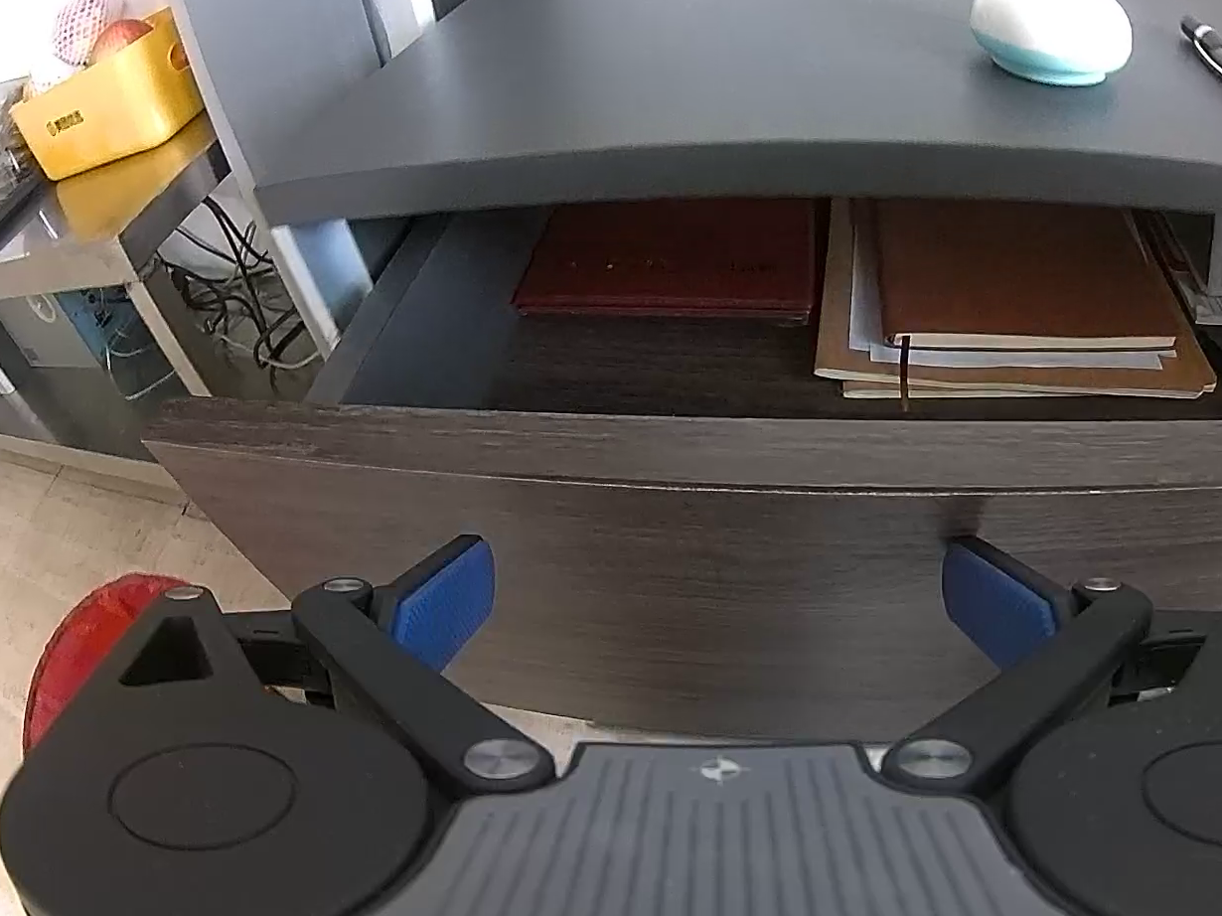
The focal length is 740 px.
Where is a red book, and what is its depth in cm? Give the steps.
Pixel: (716, 257)
Endpoints: (531, 260), (816, 260)
Size in the image = 816 - 531 = 285 px
True size ≈ 14.8 cm
Distance = focal length × true size / size in the image = 740 × 14.8 / 285 = 38.4 cm
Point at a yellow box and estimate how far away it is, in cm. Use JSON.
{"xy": [131, 100], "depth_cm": 51.2}
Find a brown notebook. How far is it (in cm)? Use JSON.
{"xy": [971, 275], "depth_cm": 33.2}
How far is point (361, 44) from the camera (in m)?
0.437
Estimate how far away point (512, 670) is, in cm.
20.2
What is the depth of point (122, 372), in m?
0.781
